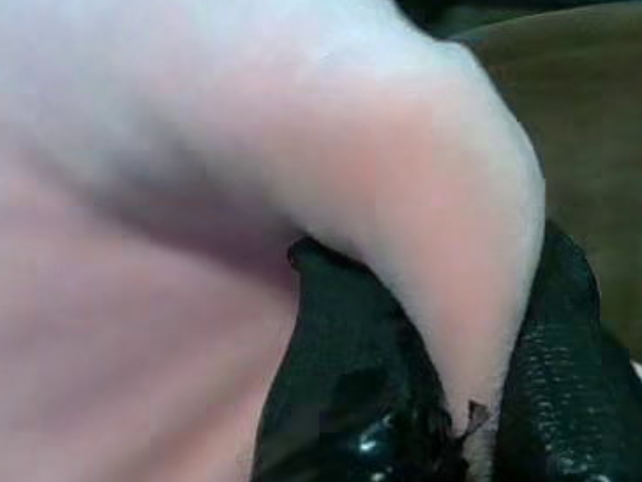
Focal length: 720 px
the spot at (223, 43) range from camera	8.2 centimeters.
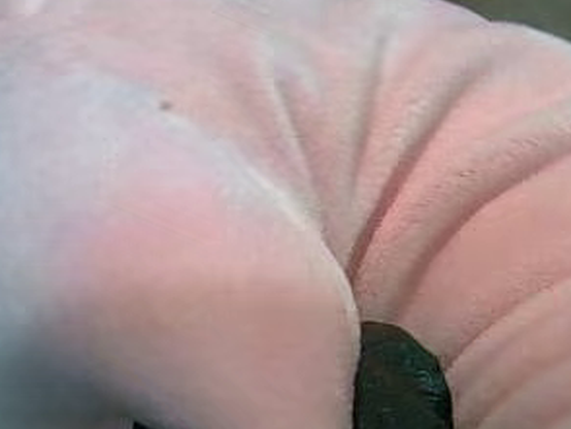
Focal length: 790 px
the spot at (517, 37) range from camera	13.3 centimeters.
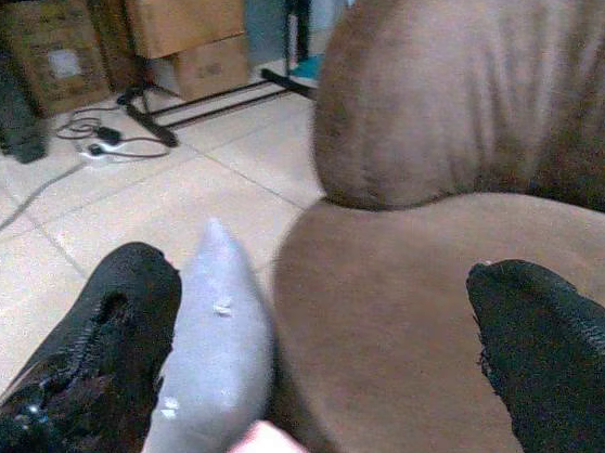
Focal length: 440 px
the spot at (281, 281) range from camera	53.2 centimeters.
